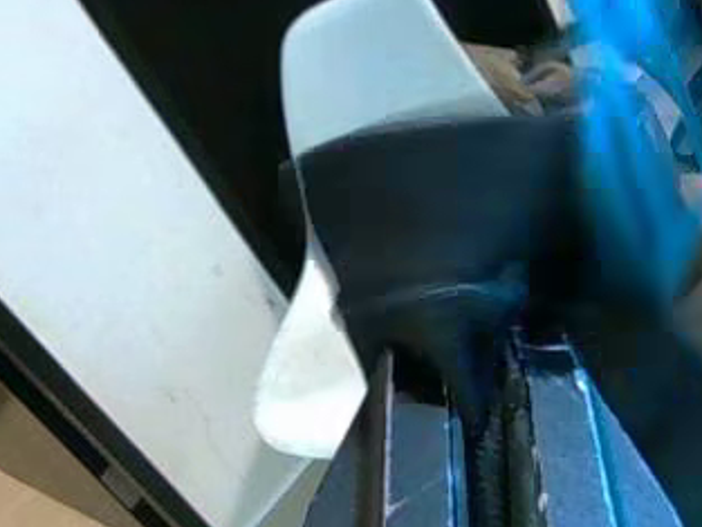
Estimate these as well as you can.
> How far off is the spot at (368, 474) from whoever took this picture (centimetres)?
approximately 8.1 cm
> I want to know how far the spot at (651, 395) is from the camera. Report lengths in centimetres.
approximately 10.7 cm
> Find the real distance, not the image one, between the spot at (368, 474) and the spot at (651, 395). Report lengths in centimetres.
approximately 4.3 cm
> How far are the spot at (492, 516) and the spot at (593, 431) from each other (centimetres)?
approximately 1.2 cm
> Camera distance of the spot at (597, 431) (centimetres)?
approximately 8.2 cm
